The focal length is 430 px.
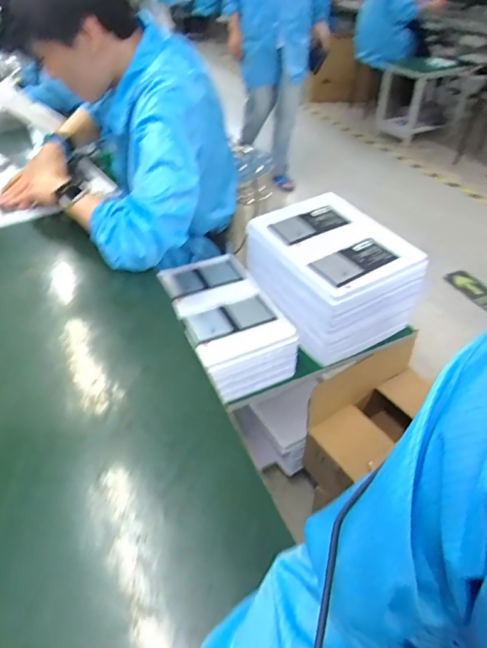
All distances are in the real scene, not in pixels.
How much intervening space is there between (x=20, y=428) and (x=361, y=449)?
2.266 ft

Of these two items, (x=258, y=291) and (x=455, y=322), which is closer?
(x=258, y=291)

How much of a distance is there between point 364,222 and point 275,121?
1.936 meters

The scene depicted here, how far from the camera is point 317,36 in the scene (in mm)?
2395

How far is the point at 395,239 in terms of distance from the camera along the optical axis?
908 millimetres

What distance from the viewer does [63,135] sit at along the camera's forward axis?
1.059 metres

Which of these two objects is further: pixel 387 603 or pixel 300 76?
pixel 300 76

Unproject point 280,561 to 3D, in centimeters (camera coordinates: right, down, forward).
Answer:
(3.1, 19.8, 35.5)

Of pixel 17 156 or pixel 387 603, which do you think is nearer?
pixel 387 603

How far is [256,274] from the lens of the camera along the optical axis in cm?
95.9

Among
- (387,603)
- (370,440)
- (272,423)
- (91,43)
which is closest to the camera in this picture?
(387,603)

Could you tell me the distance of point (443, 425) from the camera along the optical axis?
24.7 cm

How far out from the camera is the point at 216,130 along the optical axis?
3.116 ft

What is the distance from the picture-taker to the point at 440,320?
1734mm

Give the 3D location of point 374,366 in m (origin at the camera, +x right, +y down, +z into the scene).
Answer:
(0.349, 0.112, 1.129)

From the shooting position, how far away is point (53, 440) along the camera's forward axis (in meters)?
0.570

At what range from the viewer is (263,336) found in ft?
2.732

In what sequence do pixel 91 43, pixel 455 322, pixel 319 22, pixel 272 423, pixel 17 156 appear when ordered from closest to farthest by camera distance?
pixel 91 43, pixel 272 423, pixel 17 156, pixel 455 322, pixel 319 22

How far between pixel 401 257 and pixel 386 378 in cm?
37.4

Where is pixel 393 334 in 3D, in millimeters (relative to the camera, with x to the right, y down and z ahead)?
(355, 26, 1005)

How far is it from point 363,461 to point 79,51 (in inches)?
38.39

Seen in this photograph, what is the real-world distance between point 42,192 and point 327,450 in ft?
2.695

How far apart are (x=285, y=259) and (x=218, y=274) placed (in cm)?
18.5
